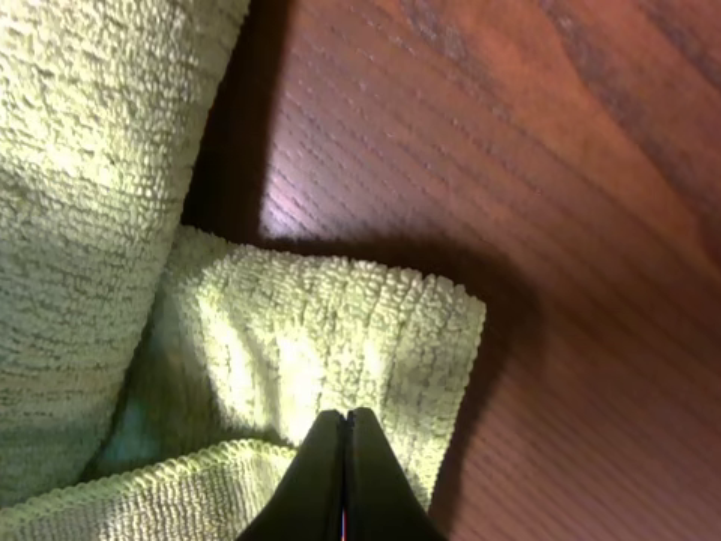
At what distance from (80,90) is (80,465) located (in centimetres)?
10.0

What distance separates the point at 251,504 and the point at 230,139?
97 millimetres

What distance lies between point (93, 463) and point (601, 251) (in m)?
0.148

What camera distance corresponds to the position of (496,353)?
0.412 feet

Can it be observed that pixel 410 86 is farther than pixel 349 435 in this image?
Yes

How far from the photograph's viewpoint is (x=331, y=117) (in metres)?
0.124

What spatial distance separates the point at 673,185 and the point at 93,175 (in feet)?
0.422

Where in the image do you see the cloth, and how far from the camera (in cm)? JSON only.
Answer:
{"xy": [63, 257], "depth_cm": 10.7}

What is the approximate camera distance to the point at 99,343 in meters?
0.119

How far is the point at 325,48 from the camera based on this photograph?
121mm

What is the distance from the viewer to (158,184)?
0.113 meters

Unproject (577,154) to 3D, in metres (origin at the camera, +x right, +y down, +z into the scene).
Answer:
(0.050, -0.027, 0.113)

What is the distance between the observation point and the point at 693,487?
0.121m

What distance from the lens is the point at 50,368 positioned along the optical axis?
114 mm

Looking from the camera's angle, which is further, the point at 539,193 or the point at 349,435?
the point at 539,193

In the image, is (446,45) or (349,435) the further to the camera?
(446,45)

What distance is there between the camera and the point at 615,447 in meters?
0.123

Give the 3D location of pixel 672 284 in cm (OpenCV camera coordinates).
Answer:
(7.1, 0.3, 11.4)
